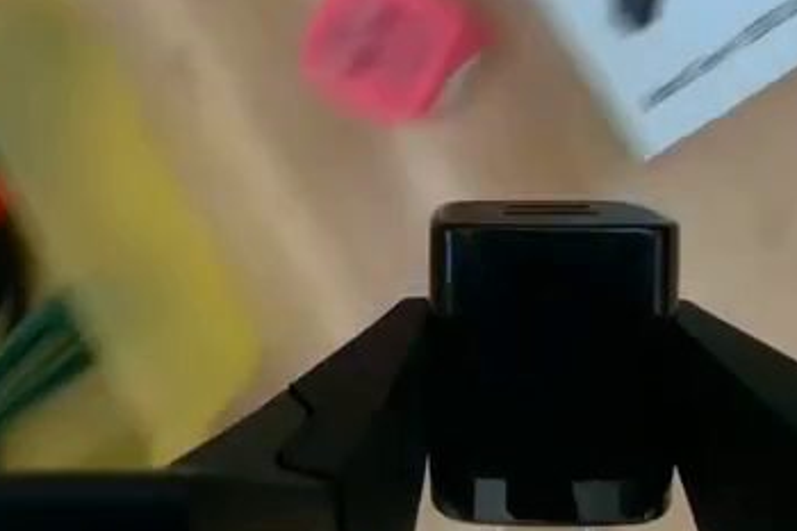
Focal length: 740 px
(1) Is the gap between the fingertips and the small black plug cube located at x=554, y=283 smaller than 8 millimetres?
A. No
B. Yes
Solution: A.
